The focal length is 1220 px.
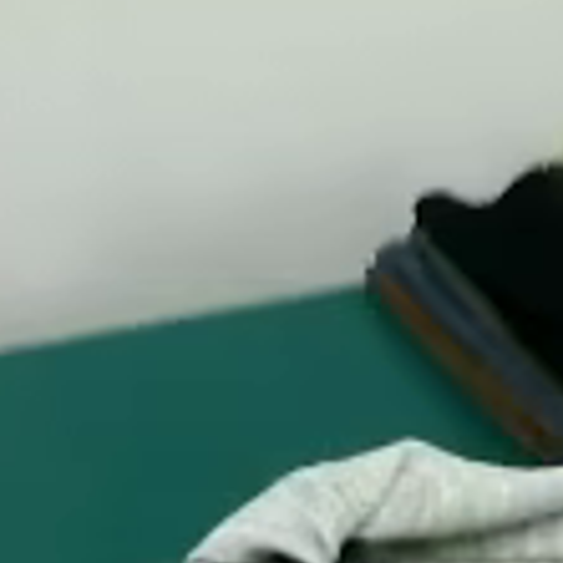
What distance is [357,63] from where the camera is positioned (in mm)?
785

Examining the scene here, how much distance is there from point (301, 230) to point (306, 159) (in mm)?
56

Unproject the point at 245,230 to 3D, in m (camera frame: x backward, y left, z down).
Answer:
(-0.829, 0.024, -0.034)

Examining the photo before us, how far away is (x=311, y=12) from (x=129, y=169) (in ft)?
0.484

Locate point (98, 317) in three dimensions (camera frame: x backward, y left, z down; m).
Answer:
(-0.828, 0.123, 0.024)

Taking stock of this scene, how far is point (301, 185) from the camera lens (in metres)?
0.824

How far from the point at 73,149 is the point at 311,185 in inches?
6.53

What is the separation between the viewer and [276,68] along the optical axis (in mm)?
765

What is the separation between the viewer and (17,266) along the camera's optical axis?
0.782m

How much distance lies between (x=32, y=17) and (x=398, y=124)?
254 millimetres

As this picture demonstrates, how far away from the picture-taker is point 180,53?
73.6 centimetres

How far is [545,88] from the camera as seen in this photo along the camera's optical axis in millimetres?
850

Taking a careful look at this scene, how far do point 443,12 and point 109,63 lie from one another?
21.7 centimetres

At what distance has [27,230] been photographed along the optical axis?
2.526 ft

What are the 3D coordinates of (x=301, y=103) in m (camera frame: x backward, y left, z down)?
(-0.787, -0.013, -0.113)

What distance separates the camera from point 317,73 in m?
0.778

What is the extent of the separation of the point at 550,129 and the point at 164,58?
0.969 feet

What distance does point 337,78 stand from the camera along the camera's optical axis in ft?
2.577
